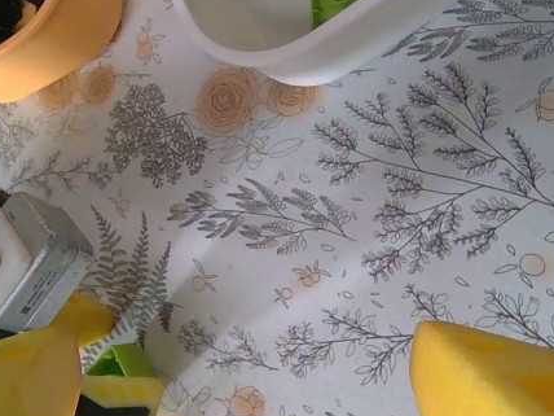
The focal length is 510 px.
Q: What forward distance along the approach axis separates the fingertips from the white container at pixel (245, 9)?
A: 23.4 cm
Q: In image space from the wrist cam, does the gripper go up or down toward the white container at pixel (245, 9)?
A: up
